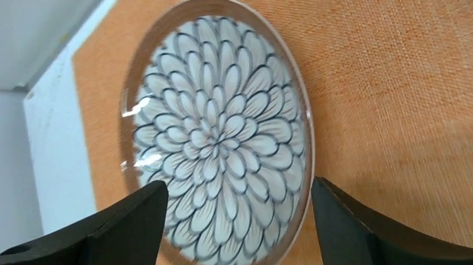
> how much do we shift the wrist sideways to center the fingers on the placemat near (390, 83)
81 millimetres right
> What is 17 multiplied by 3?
17 multiplied by 3 is 51.
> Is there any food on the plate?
No, the plate is empty.
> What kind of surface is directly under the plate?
An orange-brown mat or cloth
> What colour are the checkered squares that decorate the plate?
The plate isn't checkered; it has a pattern of pale petals like a flower.
